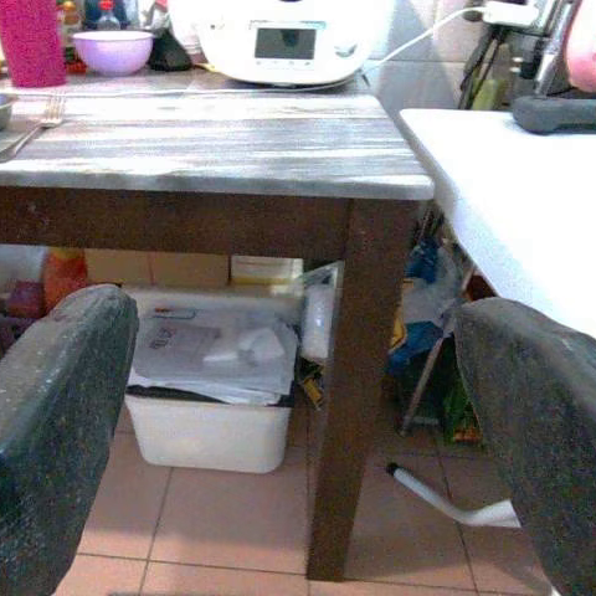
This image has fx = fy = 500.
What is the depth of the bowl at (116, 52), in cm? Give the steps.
Actual size: about 12.1 cm
Opposite edges: (77, 52), (149, 52)
Apparent size = 149 - 77 = 72 px
Distance = focal length * actual size / apparent size = 500 * 12.1 / 72 = 84.0 cm
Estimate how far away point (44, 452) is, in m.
0.062
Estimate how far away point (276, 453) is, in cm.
98.3
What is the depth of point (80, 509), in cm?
7.3
